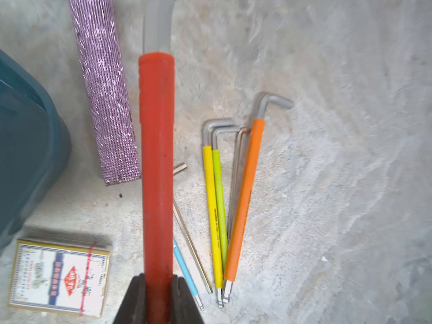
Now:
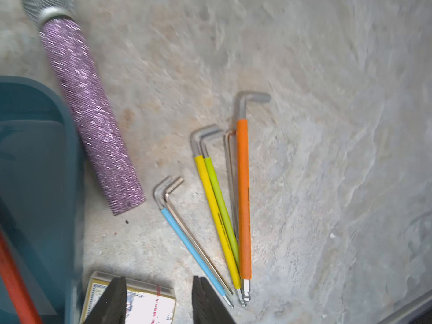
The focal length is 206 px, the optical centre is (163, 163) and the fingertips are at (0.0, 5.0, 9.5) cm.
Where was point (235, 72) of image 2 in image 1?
[262, 70]
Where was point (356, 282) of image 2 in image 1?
[337, 310]
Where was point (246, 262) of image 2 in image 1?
[233, 264]
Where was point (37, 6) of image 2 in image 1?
out of view
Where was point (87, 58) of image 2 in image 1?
[108, 12]
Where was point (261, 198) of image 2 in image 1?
[261, 204]
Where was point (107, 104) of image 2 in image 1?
[119, 66]
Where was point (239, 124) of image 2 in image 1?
[255, 124]
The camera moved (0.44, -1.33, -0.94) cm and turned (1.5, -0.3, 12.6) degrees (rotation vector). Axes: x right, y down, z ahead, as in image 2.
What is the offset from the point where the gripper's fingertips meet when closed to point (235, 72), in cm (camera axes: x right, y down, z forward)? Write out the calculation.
Match in image 1: (262, 70)
Lens distortion: small
With the camera's turn undone = (262, 70) rotated by (-1.5, 0.3, -12.6) degrees = (240, 57)
Disparity in y = 57 - 72 = -15 px
Pixels from centre = 57 - 163 = -106 px
Depth = (focal length * move down - pixels from centre * move ahead) / disparity = (206 * (-1.33) - (-106) * (-0.94)) / (-15) = (-273.98 - 99.64) / (-15) = -373.62 / (-15) = 24.9 cm
Right of the camera ~ 8.7 cm
Down from the camera ~ -10.4 cm
Offset = (right, down, depth) - fingertips = (8.7, -10.4, 24.9) - (0.0, 5.0, 9.5) = (8.7, -15.4, 15.4) cm
Between the fingers? no
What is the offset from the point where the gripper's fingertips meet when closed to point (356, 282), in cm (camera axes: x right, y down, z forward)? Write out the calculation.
Match in image 1: (337, 310)
Lens distortion: small, but non-square pixels can throw off triangulation
Depth ~ 23.0 cm
Right of the camera ~ 21.8 cm
Down from the camera ~ 12.4 cm
Offset = (right, down, depth) - fingertips = (21.8, 12.4, 23.0) - (0.0, 5.0, 9.5) = (21.8, 7.4, 13.5) cm
Between the fingers? no
